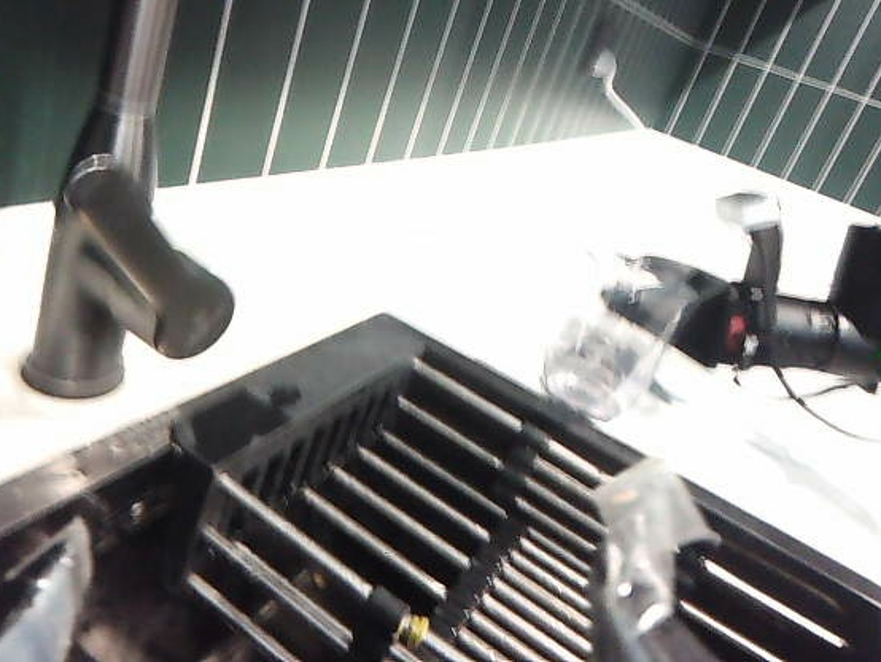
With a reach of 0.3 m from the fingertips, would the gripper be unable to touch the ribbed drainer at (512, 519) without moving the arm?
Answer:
yep
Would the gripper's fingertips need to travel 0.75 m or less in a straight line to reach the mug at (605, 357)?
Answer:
yep
